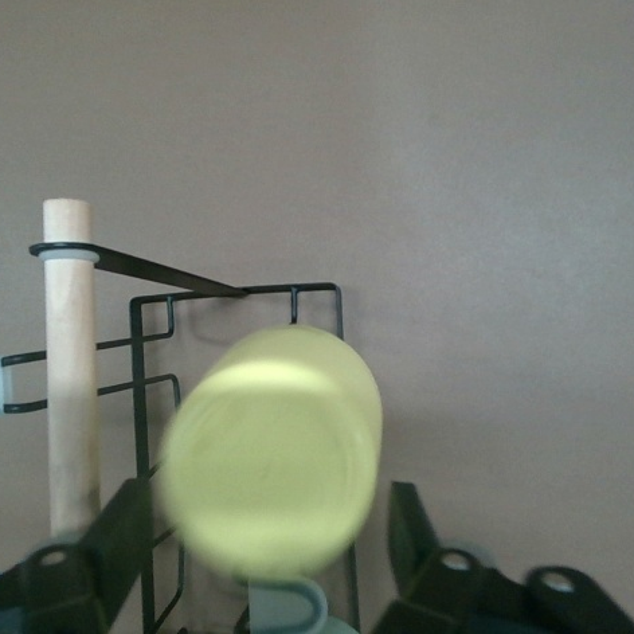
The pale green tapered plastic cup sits 4 cm from the gripper's fingertips.
